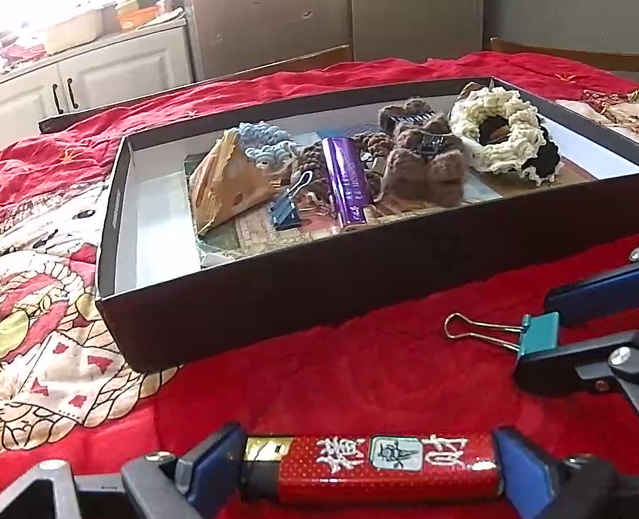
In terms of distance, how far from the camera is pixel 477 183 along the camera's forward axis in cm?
30.4

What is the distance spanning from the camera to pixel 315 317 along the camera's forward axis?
20.9cm

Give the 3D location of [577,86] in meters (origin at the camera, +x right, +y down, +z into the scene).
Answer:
(0.307, -0.222, 0.516)

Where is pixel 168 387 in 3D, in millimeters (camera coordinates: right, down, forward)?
(-63, 51, 191)

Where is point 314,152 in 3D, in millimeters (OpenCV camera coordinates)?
(-4, -70, 313)

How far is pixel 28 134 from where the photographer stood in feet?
4.974

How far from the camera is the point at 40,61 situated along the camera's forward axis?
1416 mm

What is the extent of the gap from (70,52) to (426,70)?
141.2cm

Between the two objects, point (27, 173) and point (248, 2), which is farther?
point (248, 2)

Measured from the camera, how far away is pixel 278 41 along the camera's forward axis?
1.326m

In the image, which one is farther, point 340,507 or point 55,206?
point 55,206

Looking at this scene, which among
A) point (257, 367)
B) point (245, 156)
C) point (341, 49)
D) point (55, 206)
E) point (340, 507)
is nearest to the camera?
point (340, 507)

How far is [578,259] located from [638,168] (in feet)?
0.337

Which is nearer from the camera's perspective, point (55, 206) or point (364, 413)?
point (364, 413)

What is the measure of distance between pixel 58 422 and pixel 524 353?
19.2cm

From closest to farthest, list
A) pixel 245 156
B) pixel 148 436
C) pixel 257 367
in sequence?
pixel 148 436 → pixel 257 367 → pixel 245 156

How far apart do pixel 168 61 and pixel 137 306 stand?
1.637 metres

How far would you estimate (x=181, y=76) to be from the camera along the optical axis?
1.612 m

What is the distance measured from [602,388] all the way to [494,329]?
61 mm

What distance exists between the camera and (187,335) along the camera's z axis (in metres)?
0.193

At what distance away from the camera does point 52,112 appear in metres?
1.517

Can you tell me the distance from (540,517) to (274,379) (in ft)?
0.438

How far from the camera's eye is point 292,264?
7.53 inches
